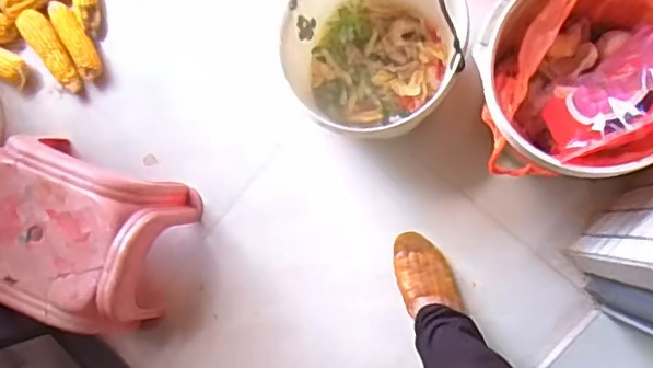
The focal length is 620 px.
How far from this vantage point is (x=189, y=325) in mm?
1164

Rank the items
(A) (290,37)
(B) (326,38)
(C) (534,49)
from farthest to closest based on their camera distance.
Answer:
1. (B) (326,38)
2. (A) (290,37)
3. (C) (534,49)

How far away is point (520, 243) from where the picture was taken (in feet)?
3.50

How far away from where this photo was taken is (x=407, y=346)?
1078mm

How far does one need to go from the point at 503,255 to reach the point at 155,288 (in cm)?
66.1

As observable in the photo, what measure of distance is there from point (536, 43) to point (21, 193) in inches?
31.28

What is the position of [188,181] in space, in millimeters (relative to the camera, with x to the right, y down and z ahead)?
(-265, -2, 1169)

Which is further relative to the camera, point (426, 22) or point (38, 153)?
point (426, 22)

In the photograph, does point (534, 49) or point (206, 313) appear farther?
point (206, 313)

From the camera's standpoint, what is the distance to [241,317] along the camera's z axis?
3.800 feet

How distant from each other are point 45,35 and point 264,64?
16.69 inches

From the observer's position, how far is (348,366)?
111.4cm

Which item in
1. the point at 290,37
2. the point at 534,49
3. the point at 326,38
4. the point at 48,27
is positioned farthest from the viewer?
the point at 48,27

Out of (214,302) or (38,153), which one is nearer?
(38,153)

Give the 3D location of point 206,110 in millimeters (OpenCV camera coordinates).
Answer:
(-231, -136, 1174)

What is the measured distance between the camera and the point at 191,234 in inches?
46.50

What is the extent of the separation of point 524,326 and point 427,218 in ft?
0.80

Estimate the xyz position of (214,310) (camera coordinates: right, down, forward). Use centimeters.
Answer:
(-21.7, 24.4, 116.3)

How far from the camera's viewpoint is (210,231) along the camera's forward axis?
1.18 meters

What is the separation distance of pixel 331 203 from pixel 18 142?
54.1 centimetres

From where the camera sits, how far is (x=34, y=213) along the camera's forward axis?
0.96 meters

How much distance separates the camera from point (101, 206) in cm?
94.7

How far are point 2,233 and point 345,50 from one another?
637 mm
